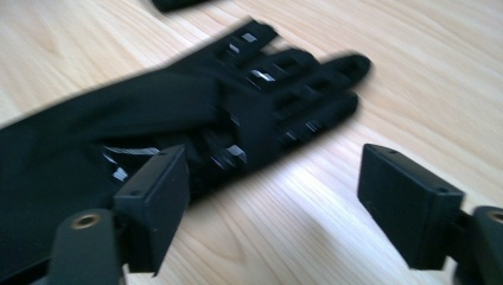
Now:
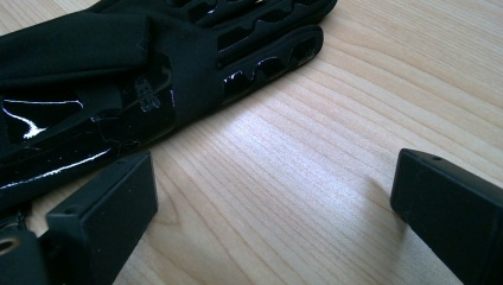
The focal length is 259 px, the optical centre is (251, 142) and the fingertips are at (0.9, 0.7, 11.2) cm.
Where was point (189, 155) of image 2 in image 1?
[249, 201]
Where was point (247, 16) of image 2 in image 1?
[296, 82]
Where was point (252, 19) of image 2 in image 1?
[300, 85]
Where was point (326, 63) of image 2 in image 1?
[360, 124]
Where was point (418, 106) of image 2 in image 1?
[441, 168]
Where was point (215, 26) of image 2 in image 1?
[271, 91]
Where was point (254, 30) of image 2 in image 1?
[302, 95]
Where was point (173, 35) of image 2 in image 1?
[237, 96]
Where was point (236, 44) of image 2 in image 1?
[288, 107]
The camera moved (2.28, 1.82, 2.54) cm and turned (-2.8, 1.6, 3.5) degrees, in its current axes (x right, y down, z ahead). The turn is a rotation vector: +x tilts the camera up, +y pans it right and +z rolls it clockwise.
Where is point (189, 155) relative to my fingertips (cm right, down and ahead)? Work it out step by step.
In image 1: (249, 201)
Lens distortion: small
Without the rotation = (249, 201) rotated by (2.8, -1.6, -3.5) degrees = (245, 188)
Disparity in x = 245 - 189 = 56 px
Pixels from centre = 245 - 251 = -6 px
Depth = (focal length × move right - pixels from centre × move ahead) / disparity = (259 × 2.28 - (-6) × 2.54) / 56 = (590.52 - (-15.24)) / 56 = 605.76 / 56 = 10.8 cm
Right of the camera = (x - centre x) × depth / focal length = (189 - 251) × 10.8 / 259 = -2.6 cm
Down from the camera = (y - centre y) × depth / focal length = (155 - 142) × 10.8 / 259 = 0.5 cm
From the fingertips = (right, down, depth) - fingertips = (-2.6, 0.5, 10.8) - (0.9, 0.7, 11.2) = (-3.5, -0.2, -0.4) cm
Would closing now pinch that exact spot? maybe
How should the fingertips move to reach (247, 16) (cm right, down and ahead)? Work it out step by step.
In image 1: (296, 82)
Lens distortion: small
Without the rotation = (296, 82) rotated by (2.8, -1.6, -3.5) degrees = (285, 66)
Disparity in y = 66 - 16 = 50 px
Pixels from centre = 66 - 142 = -76 px
Depth = (focal length × move down - pixels from centre × move ahead) / disparity = (259 × 1.82 - (-76) × 2.54) / 50 = (471.38 - (-193.04)) / 50 = 664.42 / 50 = 13.3 cm
Right of the camera = (x - centre x) × depth / focal length = (247 - 251) × 13.3 / 259 = -0.2 cm
Down from the camera = (y - centre y) × depth / focal length = (16 - 142) × 13.3 / 259 = -6.5 cm
From the fingertips = (right, down, depth) - fingertips = (-0.2, -6.5, 13.3) - (0.9, 0.7, 11.2) = (-1.1, -7.2, 2.1) cm
Would closing now pinch that exact spot? no
